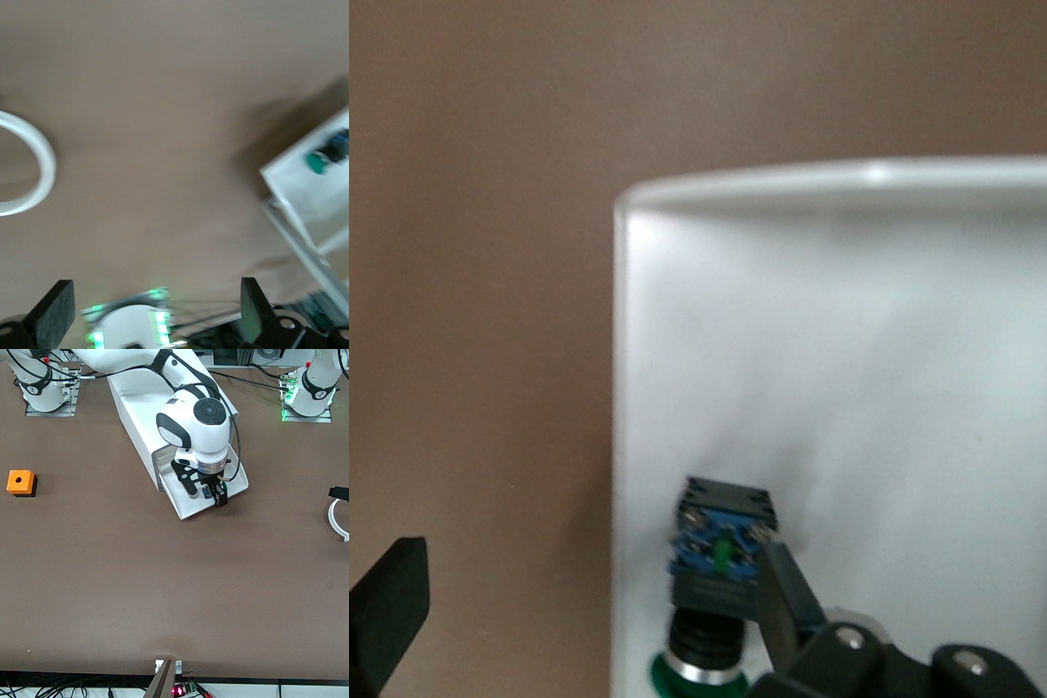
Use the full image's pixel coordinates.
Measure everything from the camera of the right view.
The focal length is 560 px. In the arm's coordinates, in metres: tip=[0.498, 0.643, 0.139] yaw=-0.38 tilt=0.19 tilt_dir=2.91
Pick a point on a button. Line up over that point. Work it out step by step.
Button: pixel (716, 582)
Where the gripper would land: (642, 464)
Gap right in the image ≈ 0.033 m
Gap up in the image ≈ -0.029 m
Image right, in the arm's axes = (cos(yaw), sin(yaw)) = (cos(-0.38), sin(-0.38)) = (0.929, -0.371)
Image up, in the arm's axes = (-sin(yaw), cos(yaw)) = (0.371, 0.929)
Move = gap right × image right + gap up × image up = 0.033 × (0.929, -0.371) + (-0.029) × (0.371, 0.929) = (0.020, -0.039) m
Target = tip + move = (0.498, 0.643) + (0.020, -0.039) = (0.518, 0.604) m
Distance to move = √(0.020² + (-0.039)²) = 0.044 m
Lined up before the move (within 0.02 m)? 0.044 ≥ 0.02, so no
